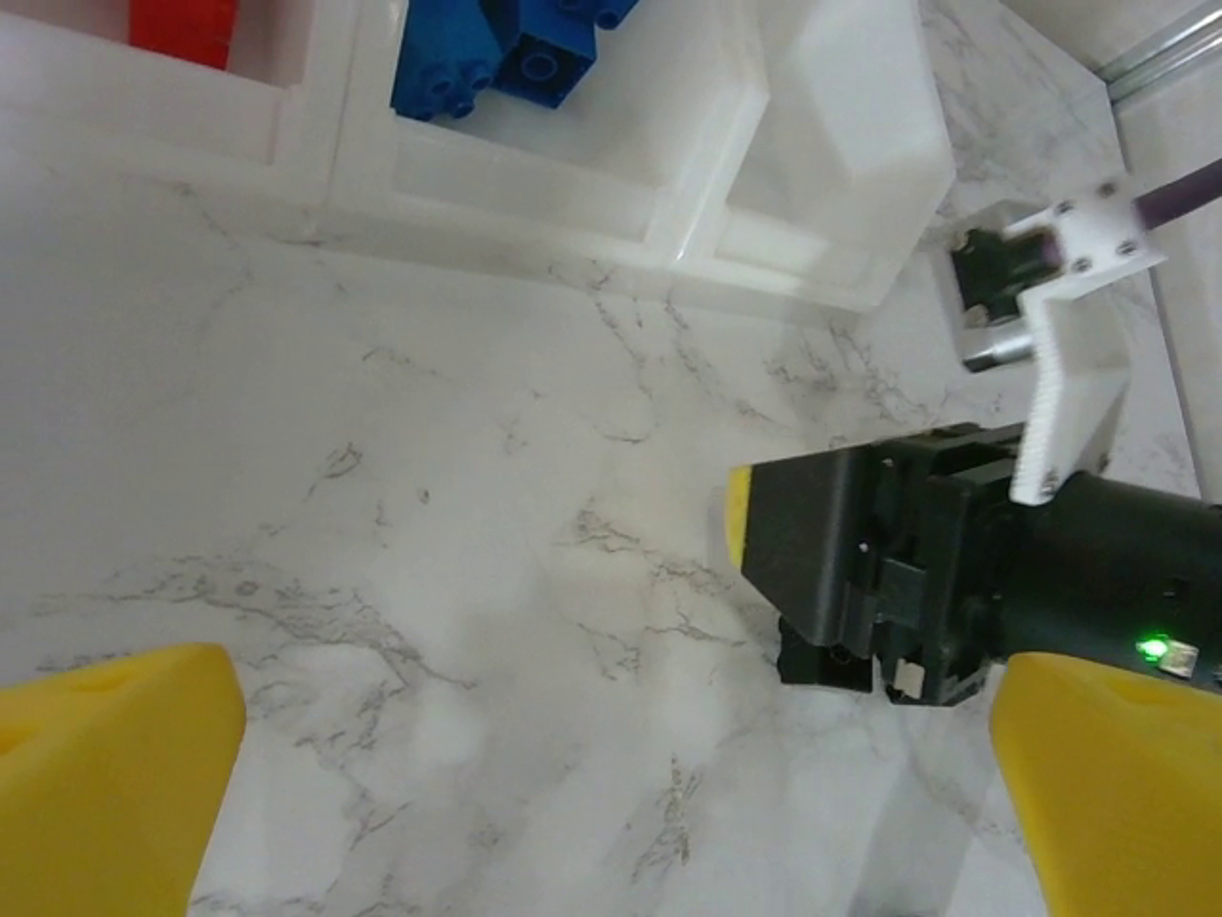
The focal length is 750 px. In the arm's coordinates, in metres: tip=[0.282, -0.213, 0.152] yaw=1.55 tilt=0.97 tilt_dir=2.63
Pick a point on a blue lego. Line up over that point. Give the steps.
Blue lego: pixel (451, 56)
Spot straight below the gripper: (330, 684)
Gap right in the picture ≈ 0.005 m
Gap up in the picture ≈ 0.191 m
Picture right, in the arm's axes = (cos(yaw), sin(yaw)) = (cos(1.55), sin(1.55)) = (0.021, 1.000)
Picture up, in the arm's axes = (-sin(yaw), cos(yaw)) = (-1.000, 0.021)
Move = gap right × picture right + gap up × picture up = 0.005 × (0.021, 1.000) + 0.191 × (-1.000, 0.021) = (-0.191, 0.009) m
Goal = tip + move = (0.282, -0.213) + (-0.191, 0.009) = (0.091, -0.204) m
Distance to move = √((-0.191)² + 0.009²) = 0.191 m
Lined up before moving (within 0.02 m)? 0.191 ≥ 0.02, so no
